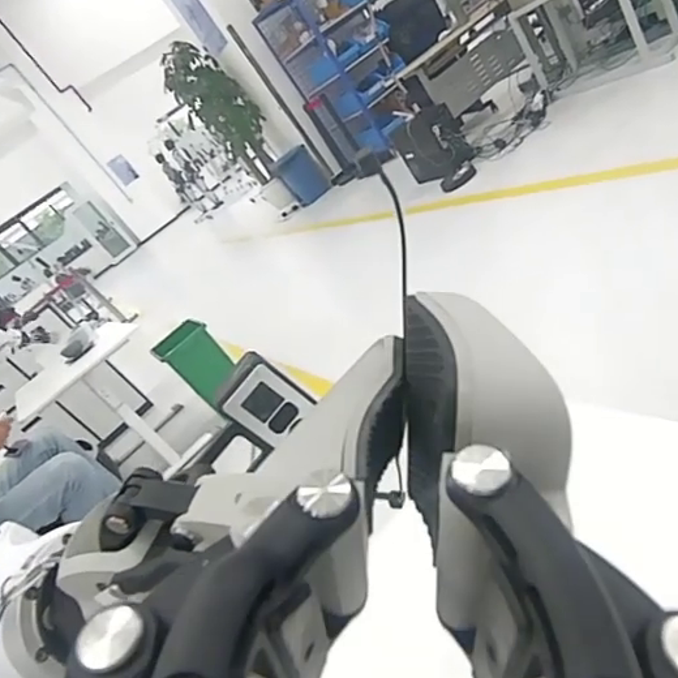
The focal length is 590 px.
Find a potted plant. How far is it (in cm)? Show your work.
Pixel: (197, 81)
Edges: (167, 53), (262, 148)
Apparent span = √((262 − 167)² + (148 − 53)²) = 134 px
Actual span ≈ 115.2 cm
Depth = focal length × actual span ÷ apparent span = 590 × 115.2 ÷ 134 = 507.2 cm
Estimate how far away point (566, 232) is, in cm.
235.1
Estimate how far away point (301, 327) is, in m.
3.098
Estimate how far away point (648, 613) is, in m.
0.073
